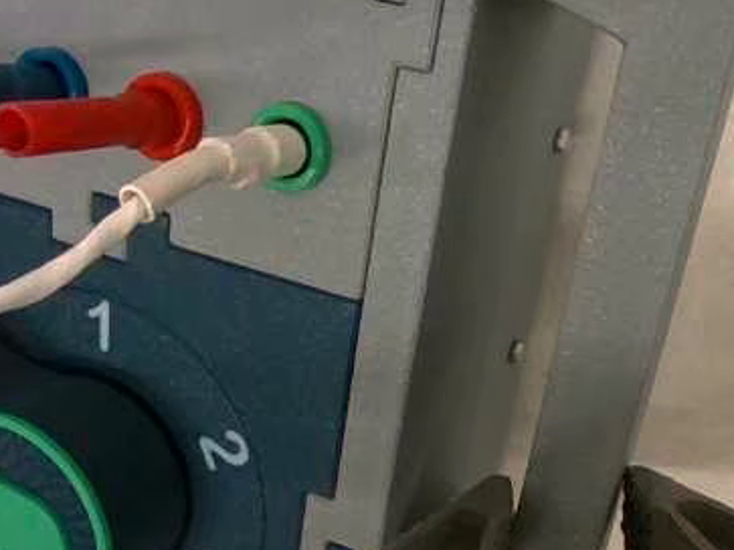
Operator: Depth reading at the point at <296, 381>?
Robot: Around 15.0 cm.
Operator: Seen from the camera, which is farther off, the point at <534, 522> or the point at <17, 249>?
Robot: The point at <17, 249>.
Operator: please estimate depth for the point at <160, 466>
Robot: Around 16.1 cm.
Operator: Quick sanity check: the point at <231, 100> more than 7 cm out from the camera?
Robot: Yep.
